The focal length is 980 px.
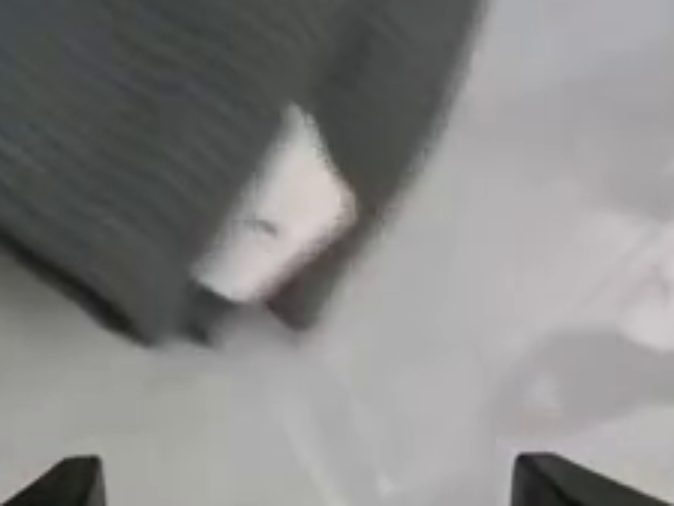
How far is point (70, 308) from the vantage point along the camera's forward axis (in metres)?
0.156

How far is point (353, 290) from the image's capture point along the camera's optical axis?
7.95 inches

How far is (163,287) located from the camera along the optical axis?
0.492 ft

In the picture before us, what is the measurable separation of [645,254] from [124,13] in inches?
7.08

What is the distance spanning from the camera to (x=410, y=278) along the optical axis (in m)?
0.213

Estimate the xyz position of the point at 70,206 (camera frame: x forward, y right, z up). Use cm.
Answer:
(14.0, -3.9, 0.7)

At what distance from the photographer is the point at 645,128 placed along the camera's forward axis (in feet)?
0.909

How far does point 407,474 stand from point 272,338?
1.97 inches

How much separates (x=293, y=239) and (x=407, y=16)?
5.9 centimetres

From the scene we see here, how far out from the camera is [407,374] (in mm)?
213

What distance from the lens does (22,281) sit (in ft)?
0.491

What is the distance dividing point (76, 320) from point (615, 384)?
164 mm

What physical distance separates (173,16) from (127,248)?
0.036 meters

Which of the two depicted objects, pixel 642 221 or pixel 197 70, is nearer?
pixel 197 70

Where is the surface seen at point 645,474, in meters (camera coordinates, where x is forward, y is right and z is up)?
(0.282, 0.086, -0.063)

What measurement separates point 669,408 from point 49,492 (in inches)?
9.38

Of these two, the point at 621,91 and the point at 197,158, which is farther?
the point at 621,91

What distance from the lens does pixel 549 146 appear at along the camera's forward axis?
24.7 centimetres

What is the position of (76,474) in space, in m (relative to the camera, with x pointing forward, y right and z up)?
(0.092, -0.025, -0.022)

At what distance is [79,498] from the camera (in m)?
0.087
